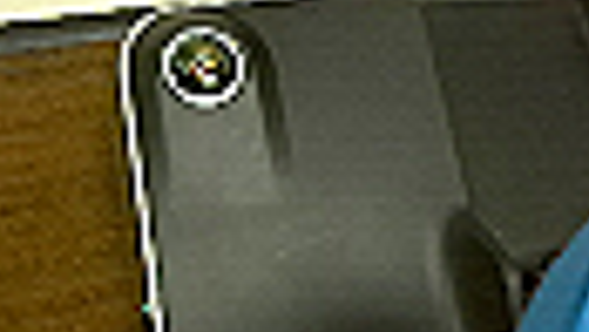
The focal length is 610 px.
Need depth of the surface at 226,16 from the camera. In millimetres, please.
It's about 462 millimeters away.
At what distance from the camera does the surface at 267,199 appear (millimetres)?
Somewhere near 429 millimeters.
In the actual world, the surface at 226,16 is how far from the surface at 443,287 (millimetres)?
Around 248 millimeters, point to point.
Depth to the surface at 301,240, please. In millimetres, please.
422 millimeters or so.
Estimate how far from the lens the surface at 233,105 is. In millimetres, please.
It's 445 millimeters away.
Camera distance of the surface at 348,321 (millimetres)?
Somewhere near 405 millimeters.
